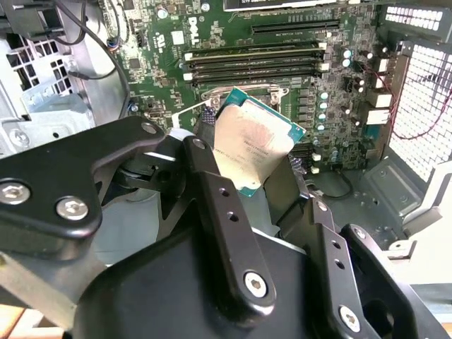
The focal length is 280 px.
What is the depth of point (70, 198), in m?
0.06
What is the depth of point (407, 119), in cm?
28.4
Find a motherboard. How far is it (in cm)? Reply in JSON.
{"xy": [301, 60], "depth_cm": 30.6}
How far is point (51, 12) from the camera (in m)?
0.24
